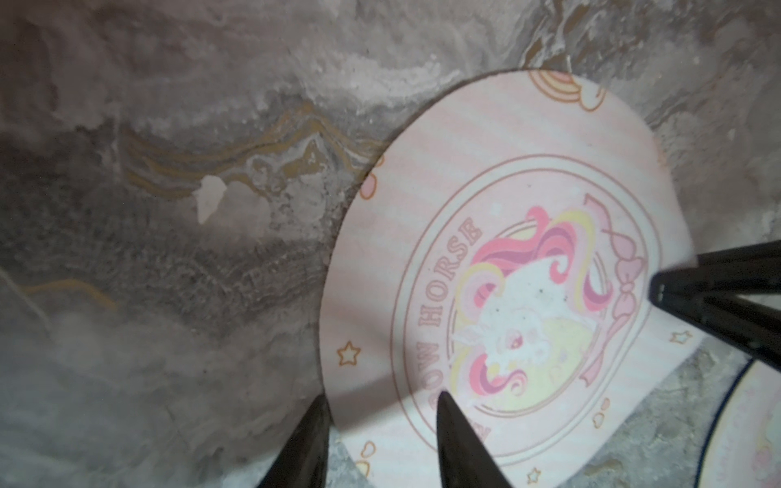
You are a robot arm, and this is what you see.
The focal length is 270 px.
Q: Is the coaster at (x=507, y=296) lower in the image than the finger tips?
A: No.
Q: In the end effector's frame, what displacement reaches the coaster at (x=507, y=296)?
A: Relative to the gripper's fingertips, the coaster at (x=507, y=296) is positioned 4.7 centimeters to the right, 2.5 centimeters up and 2.3 centimeters forward.
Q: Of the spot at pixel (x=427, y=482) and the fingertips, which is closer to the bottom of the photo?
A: The spot at pixel (x=427, y=482) is closer to the bottom edge than the fingertips.
